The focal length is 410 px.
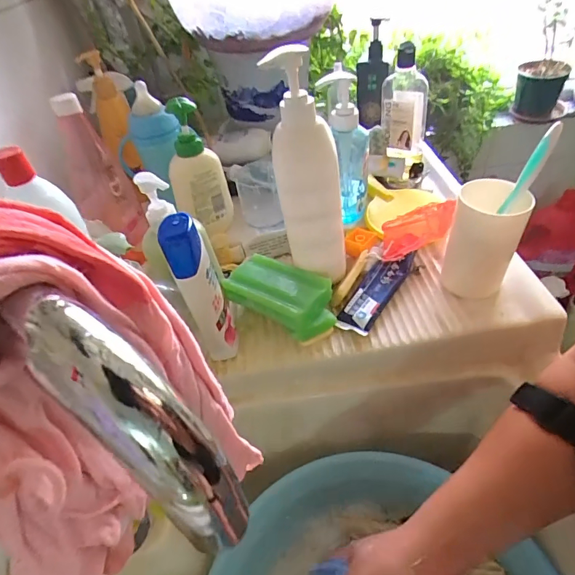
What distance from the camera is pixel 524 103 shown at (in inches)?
48.83

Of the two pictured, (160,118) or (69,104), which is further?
(160,118)

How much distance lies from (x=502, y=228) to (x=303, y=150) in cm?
21.1

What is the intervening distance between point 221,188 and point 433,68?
2.829ft

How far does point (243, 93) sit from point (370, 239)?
417mm

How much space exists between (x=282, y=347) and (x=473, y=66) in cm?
118.5

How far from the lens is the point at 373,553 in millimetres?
338

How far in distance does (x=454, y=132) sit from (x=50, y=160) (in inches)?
41.94

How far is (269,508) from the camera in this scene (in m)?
0.47

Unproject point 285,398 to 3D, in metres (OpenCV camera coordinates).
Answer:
(-0.002, 0.125, 0.463)

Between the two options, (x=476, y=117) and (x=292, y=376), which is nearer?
(x=292, y=376)

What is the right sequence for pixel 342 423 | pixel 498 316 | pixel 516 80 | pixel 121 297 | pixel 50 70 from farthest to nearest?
pixel 516 80, pixel 50 70, pixel 342 423, pixel 498 316, pixel 121 297

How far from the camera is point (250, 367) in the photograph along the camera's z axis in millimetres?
449

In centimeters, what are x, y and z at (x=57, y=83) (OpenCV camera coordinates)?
(-35.5, -31.5, 63.6)

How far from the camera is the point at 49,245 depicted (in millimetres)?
126

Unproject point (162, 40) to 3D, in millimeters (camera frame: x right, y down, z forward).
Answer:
(-231, -458, 764)

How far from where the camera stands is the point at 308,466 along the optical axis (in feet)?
1.58

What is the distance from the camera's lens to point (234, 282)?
0.48 metres

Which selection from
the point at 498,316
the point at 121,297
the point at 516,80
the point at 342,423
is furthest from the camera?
the point at 516,80

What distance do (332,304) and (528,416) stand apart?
0.753 feet

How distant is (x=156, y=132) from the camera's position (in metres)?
0.55

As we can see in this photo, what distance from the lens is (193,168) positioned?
53.3 centimetres

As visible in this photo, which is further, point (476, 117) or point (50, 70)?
point (476, 117)
